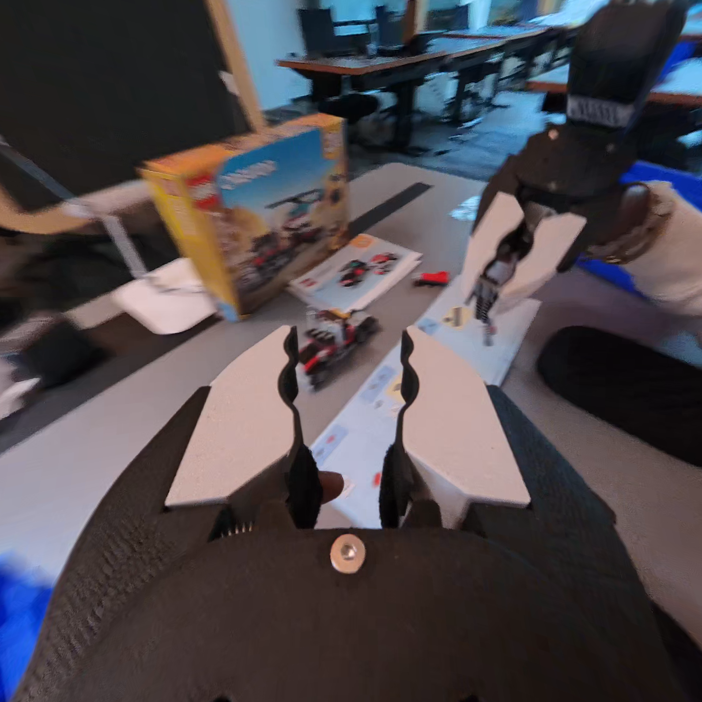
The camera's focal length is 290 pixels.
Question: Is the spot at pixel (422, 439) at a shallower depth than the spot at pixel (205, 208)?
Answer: yes

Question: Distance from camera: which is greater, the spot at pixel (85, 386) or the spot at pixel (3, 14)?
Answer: the spot at pixel (85, 386)

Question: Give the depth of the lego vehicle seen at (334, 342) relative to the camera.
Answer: about 33.5 cm

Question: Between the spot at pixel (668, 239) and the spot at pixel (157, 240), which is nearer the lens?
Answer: the spot at pixel (668, 239)

